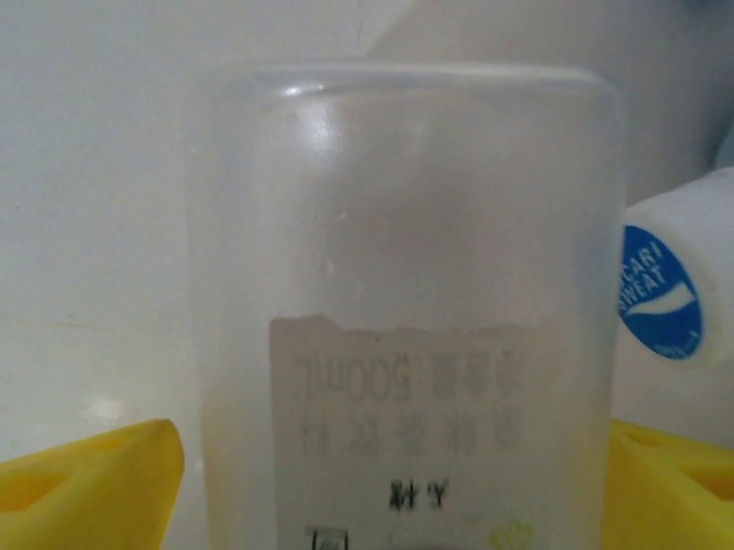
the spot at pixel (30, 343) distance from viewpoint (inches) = 4.0
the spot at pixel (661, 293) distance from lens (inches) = 2.9
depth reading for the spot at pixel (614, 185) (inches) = 4.1
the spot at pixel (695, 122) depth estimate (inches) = 4.1
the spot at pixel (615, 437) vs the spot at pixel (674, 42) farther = spot at pixel (674, 42)
